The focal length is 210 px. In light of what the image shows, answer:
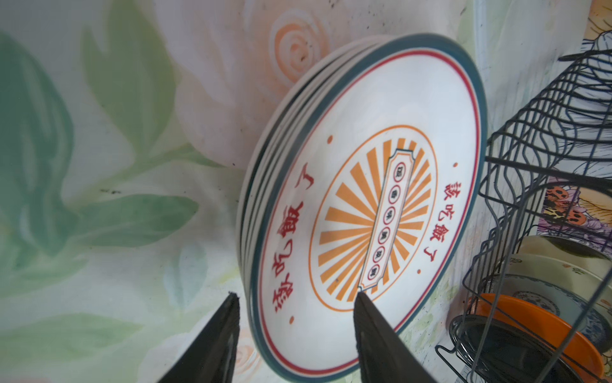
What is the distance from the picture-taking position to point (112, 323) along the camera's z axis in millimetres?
96

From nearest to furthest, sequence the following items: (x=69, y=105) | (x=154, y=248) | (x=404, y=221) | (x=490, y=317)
(x=69, y=105) < (x=154, y=248) < (x=404, y=221) < (x=490, y=317)

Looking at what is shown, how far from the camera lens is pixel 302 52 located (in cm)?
10.2

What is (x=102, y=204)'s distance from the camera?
0.081 m

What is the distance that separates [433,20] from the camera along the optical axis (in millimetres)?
148

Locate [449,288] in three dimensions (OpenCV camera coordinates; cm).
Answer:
(23.9, 15.4, 33.8)

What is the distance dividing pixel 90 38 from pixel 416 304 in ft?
0.752

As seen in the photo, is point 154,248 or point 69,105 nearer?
point 69,105

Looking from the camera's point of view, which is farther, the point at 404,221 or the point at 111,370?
the point at 404,221

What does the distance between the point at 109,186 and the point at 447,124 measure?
0.571 feet

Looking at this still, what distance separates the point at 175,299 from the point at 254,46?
117mm

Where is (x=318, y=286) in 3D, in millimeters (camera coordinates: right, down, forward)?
(11, 51, 115)

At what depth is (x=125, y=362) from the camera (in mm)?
104

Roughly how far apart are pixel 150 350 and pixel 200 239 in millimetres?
60

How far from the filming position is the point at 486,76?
8.20 inches

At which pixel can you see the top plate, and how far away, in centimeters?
(364, 205), 11.7 centimeters

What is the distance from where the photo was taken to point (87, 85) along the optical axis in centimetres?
7.1

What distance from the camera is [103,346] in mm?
97
